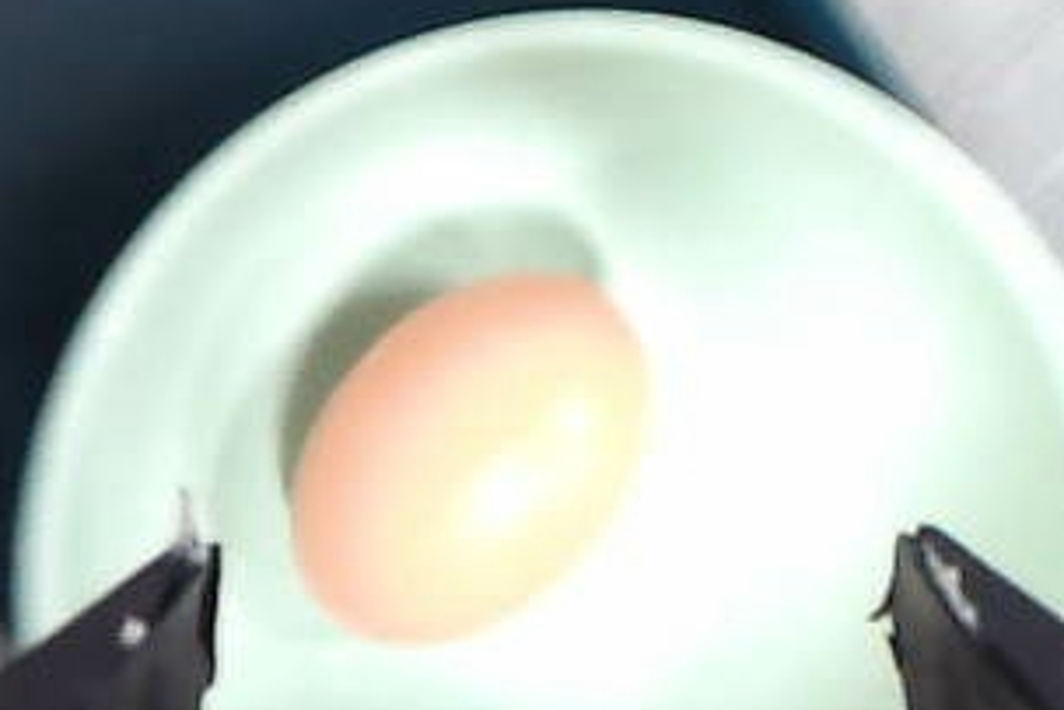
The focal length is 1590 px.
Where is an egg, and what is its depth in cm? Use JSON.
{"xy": [470, 456], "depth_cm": 22.9}
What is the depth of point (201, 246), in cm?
20.2
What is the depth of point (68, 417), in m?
0.195
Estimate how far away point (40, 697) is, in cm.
10.0
